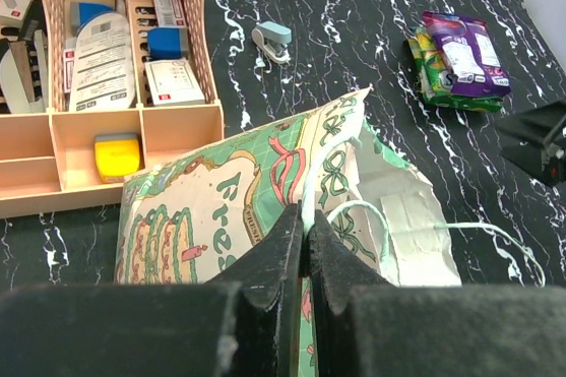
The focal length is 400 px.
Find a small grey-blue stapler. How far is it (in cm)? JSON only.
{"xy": [271, 36], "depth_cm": 58.5}
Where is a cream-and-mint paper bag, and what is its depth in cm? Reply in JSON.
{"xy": [197, 210], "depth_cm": 25.3}
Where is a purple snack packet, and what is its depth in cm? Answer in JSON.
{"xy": [461, 38], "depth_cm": 65.1}
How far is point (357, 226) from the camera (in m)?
0.192
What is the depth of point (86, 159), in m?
0.424
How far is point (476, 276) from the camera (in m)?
0.531
